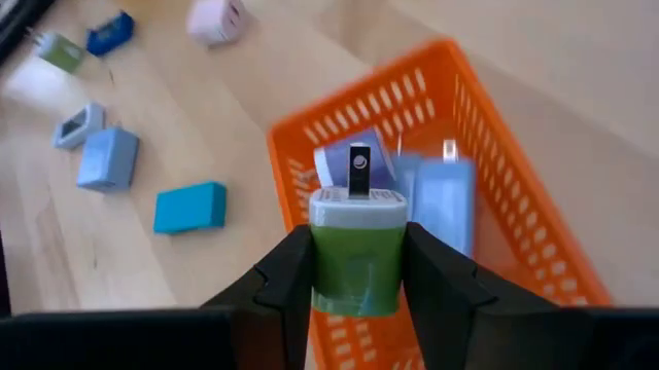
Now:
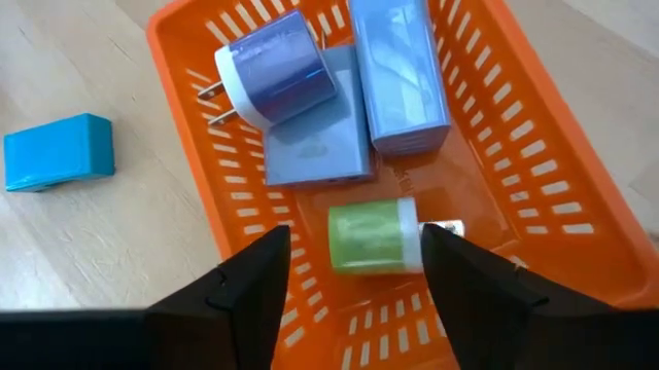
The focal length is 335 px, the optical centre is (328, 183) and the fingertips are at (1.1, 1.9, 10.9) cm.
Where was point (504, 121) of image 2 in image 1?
[528, 226]
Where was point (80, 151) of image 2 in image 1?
[205, 210]
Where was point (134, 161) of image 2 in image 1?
[238, 219]
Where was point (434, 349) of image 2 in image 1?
out of view
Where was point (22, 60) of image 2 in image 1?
[175, 141]
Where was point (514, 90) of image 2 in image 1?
[530, 203]
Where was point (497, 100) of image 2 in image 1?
[522, 207]
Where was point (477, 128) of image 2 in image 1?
[512, 226]
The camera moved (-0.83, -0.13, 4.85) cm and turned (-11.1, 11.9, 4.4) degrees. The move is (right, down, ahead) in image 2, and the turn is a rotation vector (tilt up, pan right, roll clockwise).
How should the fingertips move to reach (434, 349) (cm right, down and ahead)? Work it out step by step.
In image 1: out of view, so can't triangulate
Depth by eye ≈ 10.4 cm
Right of the camera = (x - centre x) * depth / focal length = (434 - 328) * 10.4 / 335 = 3.3 cm
Down from the camera = (y - centre y) * depth / focal length = (349 - 183) * 10.4 / 335 = 5.2 cm
From the fingertips = (right, down, depth) - fingertips = (3.3, 5.2, 10.4) - (1.1, 1.9, 10.9) = (2.2, 3.3, -0.5) cm
Between the fingers? no
